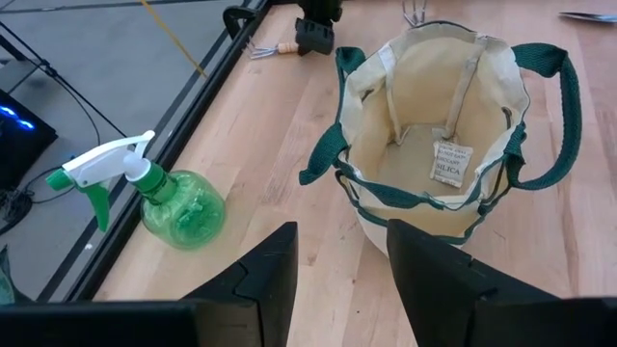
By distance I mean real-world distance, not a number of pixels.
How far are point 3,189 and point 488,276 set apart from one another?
8.379 ft

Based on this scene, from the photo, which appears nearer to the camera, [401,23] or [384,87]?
[384,87]

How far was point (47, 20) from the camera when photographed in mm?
3287

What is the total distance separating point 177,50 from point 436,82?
2.497m

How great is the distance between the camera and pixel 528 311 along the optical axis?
0.046 m

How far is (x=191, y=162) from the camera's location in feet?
1.521

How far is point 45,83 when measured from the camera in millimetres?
2505

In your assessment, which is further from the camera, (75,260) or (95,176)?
(75,260)

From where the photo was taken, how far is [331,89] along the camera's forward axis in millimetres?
489

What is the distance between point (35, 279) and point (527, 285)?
1.981 m

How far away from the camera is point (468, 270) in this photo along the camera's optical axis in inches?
2.68

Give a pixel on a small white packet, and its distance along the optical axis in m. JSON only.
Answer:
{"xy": [448, 161], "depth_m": 0.348}

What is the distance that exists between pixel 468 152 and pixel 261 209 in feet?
0.812

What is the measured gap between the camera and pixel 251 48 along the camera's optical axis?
601mm

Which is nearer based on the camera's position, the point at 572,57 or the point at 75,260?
the point at 572,57

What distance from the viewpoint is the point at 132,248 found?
0.400 metres

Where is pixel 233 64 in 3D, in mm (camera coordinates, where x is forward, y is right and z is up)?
(580, -144, 209)

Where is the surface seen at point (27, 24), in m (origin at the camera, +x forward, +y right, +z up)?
(3.329, -3.045, 1.632)
